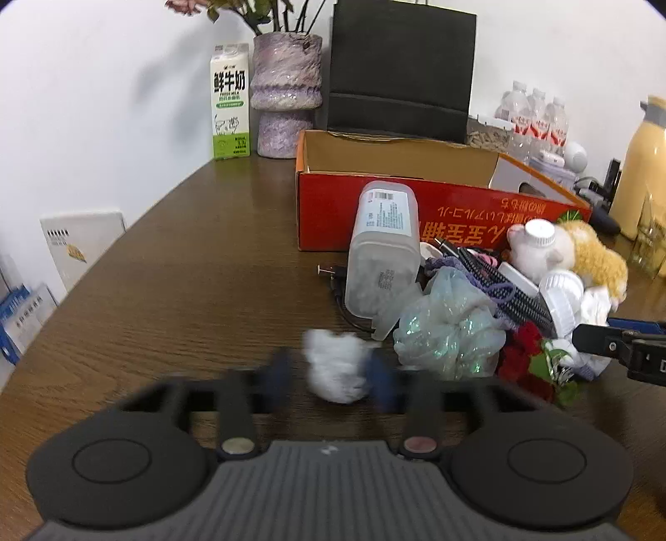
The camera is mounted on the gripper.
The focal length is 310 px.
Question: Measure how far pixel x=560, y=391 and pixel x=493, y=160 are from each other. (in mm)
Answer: approx. 432 millimeters

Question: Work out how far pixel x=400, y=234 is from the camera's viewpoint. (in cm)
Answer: approx. 16.8 centimeters

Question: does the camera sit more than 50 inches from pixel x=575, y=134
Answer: no

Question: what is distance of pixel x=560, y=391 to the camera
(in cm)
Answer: approx. 12.6 centimeters

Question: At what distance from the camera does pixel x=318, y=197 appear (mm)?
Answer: approx. 239 millimeters

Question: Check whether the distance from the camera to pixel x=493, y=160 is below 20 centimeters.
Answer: no

